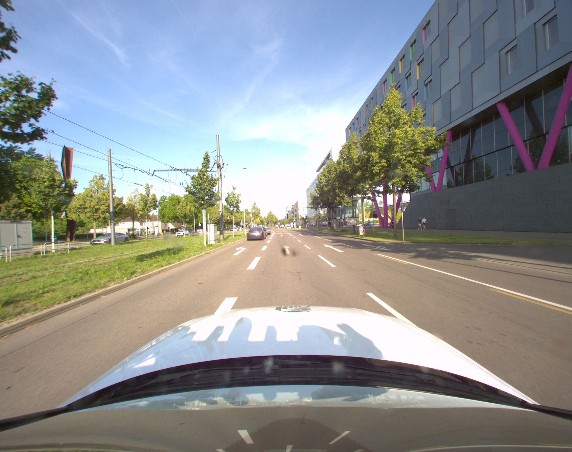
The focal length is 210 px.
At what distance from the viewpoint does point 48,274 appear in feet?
26.2

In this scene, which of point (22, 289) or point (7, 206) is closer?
point (22, 289)

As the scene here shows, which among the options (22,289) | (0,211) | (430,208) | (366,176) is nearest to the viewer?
(22,289)

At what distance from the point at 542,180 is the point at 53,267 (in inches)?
1232

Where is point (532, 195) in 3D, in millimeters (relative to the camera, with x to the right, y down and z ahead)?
(19562, -2287, 17238)

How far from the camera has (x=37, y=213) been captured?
33.0 m

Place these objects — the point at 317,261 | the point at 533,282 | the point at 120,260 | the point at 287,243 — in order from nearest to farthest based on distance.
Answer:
the point at 533,282 < the point at 317,261 < the point at 120,260 < the point at 287,243

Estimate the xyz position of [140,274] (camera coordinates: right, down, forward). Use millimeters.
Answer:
(-4558, 1509, 6515)

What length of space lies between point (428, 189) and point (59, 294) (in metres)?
38.7

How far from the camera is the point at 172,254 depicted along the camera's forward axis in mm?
11839

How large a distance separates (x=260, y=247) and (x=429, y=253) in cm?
1071

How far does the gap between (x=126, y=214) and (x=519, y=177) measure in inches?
2293

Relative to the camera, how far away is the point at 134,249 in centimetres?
1839

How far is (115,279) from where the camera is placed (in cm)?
608

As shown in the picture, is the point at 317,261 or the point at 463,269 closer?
the point at 463,269

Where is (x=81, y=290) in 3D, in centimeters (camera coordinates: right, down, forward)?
(-486, 152, 498)

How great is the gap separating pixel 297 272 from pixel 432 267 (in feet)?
15.2

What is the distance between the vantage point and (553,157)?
56.1 feet

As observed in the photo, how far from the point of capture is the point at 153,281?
6.27 meters

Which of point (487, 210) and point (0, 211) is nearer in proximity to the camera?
point (487, 210)

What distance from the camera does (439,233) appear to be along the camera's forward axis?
73.0 feet

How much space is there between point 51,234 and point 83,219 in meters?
26.4

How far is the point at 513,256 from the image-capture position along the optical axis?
28.3 feet
